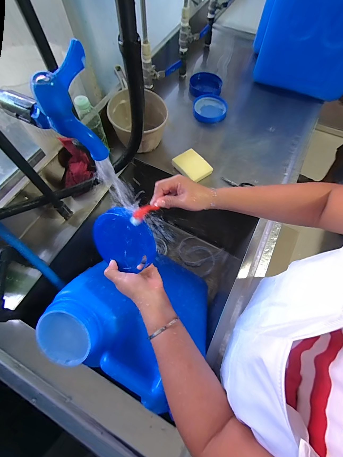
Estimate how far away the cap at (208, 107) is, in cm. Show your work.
Edge pixels: (192, 108), (227, 108)
True span ≈ 12.3 cm
Span in pixels = 227 − 192 = 35 px
Focal length ≈ 210 px
Distance from the camera = focal length × true span ÷ span in pixels = 210 × 12.3 ÷ 35 = 73.8 cm
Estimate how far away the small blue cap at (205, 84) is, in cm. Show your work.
Edge pixels: (189, 84), (222, 84)
True span ≈ 12.5 cm
Span in pixels = 222 − 189 = 33 px
Distance from the camera = focal length × true span ÷ span in pixels = 210 × 12.5 ÷ 33 = 79.5 cm
